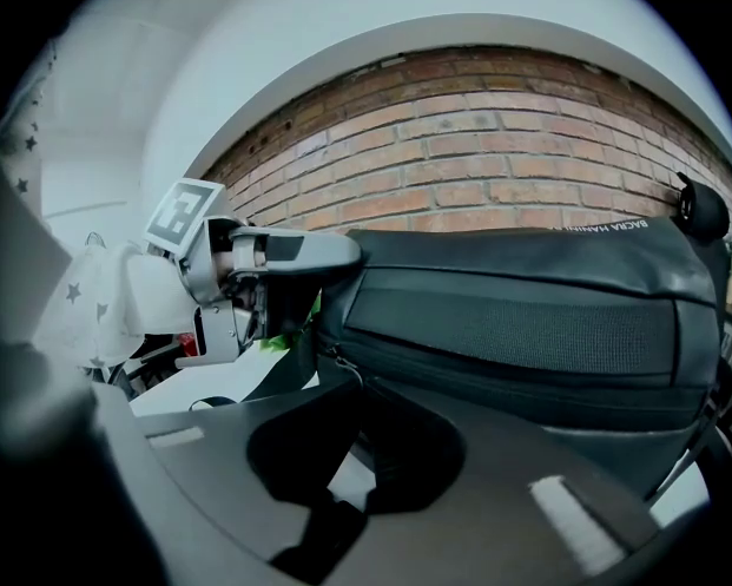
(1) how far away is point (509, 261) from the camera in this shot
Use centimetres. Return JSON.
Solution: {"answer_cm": 8.1}
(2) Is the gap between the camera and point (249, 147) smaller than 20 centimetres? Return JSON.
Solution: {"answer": false}
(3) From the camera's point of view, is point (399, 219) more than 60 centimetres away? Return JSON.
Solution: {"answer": false}
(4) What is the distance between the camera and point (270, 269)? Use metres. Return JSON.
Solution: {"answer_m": 0.118}
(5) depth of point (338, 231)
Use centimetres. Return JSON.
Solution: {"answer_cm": 46.6}
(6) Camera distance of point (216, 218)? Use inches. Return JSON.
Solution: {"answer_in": 3.8}
